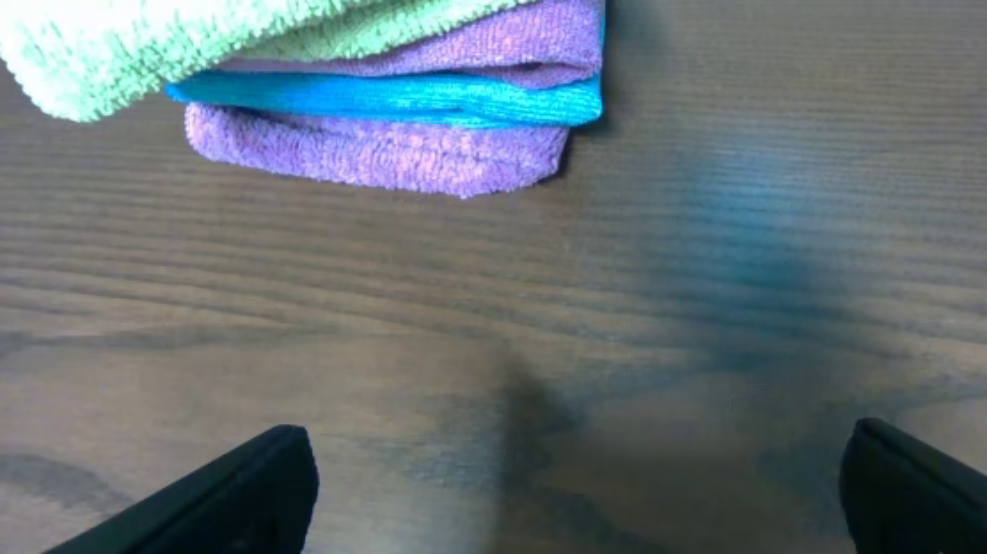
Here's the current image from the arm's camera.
**How far is the green cloth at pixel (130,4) from me, looking through this camera?
1: 13.7 cm 2: 75.6 cm 3: 24.2 cm 4: 42.8 cm**
1

**left/right + up/down from the gripper axis to the green cloth
1: left by 10.4 cm, then down by 6.4 cm 2: right by 10.4 cm, then up by 6.4 cm 3: left by 10.4 cm, then up by 6.4 cm 4: right by 10.4 cm, then down by 6.4 cm**
3

